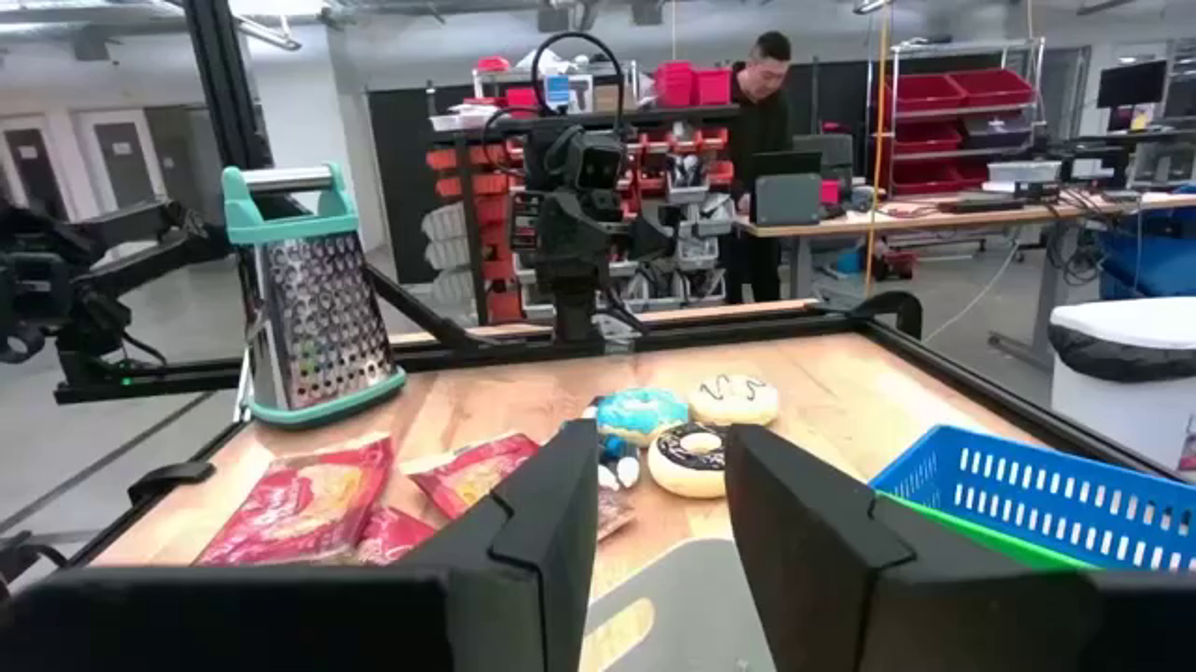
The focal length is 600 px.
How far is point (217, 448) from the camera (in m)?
0.578
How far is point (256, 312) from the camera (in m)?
0.578
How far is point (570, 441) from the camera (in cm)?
9.4
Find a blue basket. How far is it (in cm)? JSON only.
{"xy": [1107, 514], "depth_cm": 34.2}
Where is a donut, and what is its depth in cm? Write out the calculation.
Location: (733, 400)
Endpoints: (690, 399), (778, 399)
Apparent size = 778 − 690 = 88 px
True size ≈ 8.1 cm
Depth = focal length × true size / apparent size = 600 × 8.1 / 88 = 55.2 cm
